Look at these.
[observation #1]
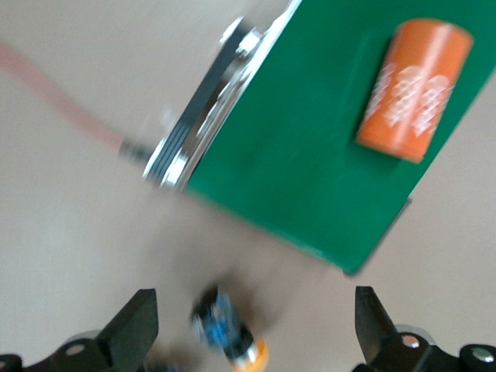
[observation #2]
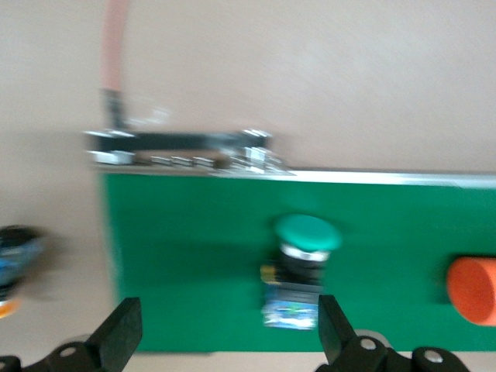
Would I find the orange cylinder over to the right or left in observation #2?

right

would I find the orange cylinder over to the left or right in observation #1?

right

